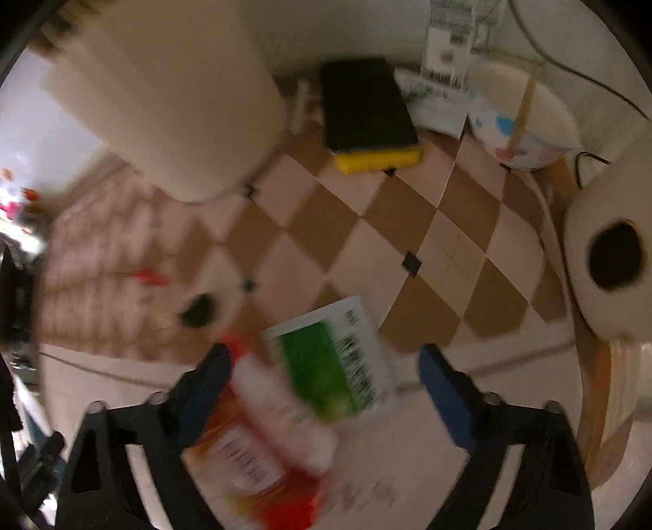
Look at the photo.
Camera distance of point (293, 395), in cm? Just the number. 15.9
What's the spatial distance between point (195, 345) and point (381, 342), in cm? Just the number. 14.4
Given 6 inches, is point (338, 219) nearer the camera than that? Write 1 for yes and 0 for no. 0
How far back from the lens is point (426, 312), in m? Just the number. 0.161
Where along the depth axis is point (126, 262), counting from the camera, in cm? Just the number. 21.4
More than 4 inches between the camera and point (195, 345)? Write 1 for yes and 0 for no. 1
